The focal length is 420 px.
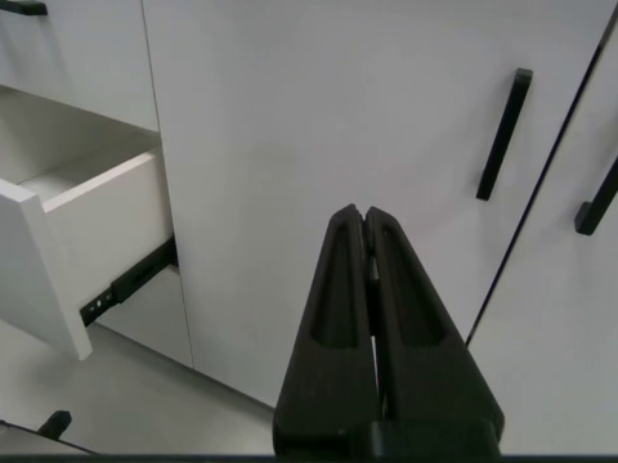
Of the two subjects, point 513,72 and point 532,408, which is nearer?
point 513,72

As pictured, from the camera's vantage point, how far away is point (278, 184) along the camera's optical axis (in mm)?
467

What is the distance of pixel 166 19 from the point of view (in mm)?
421

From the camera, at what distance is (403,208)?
0.419m

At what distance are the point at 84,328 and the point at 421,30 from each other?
474 millimetres

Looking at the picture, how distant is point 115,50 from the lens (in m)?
0.474

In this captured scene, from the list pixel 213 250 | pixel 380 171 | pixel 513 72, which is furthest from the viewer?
pixel 213 250

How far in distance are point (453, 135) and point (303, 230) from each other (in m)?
0.203

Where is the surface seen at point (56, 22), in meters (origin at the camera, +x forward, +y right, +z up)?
(0.494, -0.290, 0.241)

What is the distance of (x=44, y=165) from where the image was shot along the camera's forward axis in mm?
736

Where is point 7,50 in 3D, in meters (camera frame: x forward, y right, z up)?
(0.561, -0.390, 0.235)

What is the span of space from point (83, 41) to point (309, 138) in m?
0.295

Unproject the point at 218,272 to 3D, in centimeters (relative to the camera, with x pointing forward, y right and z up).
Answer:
(59.3, -12.6, -5.7)

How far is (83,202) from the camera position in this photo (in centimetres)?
45.6

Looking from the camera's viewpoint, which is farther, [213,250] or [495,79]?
[213,250]

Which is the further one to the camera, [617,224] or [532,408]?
[532,408]

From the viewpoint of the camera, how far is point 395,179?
1.330ft

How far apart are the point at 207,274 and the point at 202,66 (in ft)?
0.953

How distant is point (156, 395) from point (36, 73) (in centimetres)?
55.9

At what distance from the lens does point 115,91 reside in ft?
1.665

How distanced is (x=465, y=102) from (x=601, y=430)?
0.413m

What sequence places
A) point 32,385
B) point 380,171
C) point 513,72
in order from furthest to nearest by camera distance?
point 32,385, point 380,171, point 513,72

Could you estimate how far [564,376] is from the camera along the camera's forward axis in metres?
0.444
